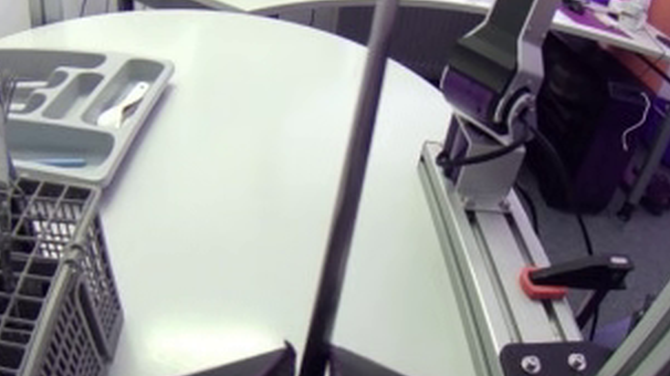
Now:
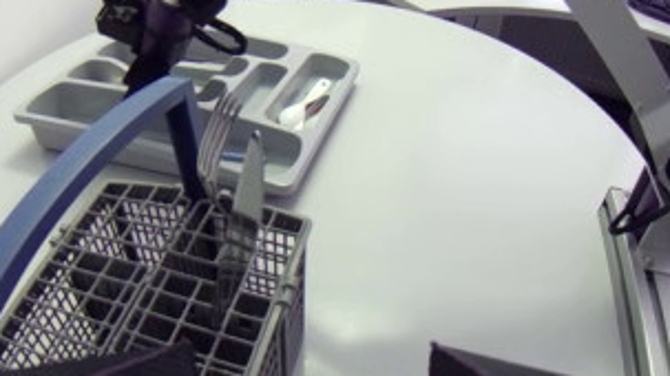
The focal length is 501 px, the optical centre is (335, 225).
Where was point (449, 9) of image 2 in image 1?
[272, 7]
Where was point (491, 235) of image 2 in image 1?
[307, 201]
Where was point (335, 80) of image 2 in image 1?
[151, 82]
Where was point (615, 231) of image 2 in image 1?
[434, 180]
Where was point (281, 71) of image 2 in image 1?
[99, 79]
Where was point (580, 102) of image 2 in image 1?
[400, 75]
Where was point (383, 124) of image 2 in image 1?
[199, 116]
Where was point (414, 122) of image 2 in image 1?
[229, 111]
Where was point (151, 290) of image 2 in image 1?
out of view
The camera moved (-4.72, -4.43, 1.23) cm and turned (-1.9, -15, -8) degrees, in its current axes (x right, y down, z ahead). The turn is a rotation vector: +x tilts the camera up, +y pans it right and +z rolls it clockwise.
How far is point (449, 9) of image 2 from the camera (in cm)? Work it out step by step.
Same point in image 1: (272, 7)
Lens distortion: too large to triangulate
Estimated depth ≈ 95.6 cm
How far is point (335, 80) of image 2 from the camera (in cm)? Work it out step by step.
Same point in image 1: (151, 82)
Lens distortion: too large to triangulate
Estimated depth ≈ 66.0 cm
